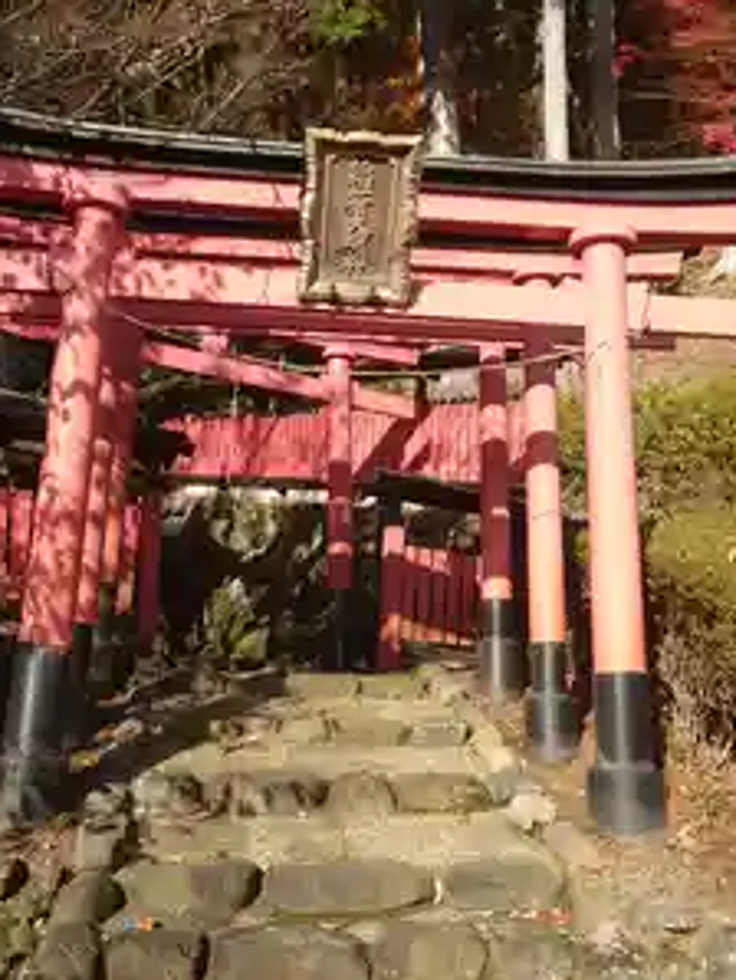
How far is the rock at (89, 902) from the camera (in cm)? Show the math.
Edge pixels: (53, 901), (122, 901)
Real span ≈ 30.4 cm
Apparent span = 122 - 53 = 69 px
Focal length ≈ 1040 px
Depth = focal length · real span / apparent span = 1040 · 30.4 / 69 = 458.2 cm
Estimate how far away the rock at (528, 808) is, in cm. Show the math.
Edge pixels: (506, 809), (556, 809)
Real span ≈ 26.4 cm
Apparent span = 556 - 506 = 50 px
Depth = focal length · real span / apparent span = 1040 · 26.4 / 50 = 549.1 cm
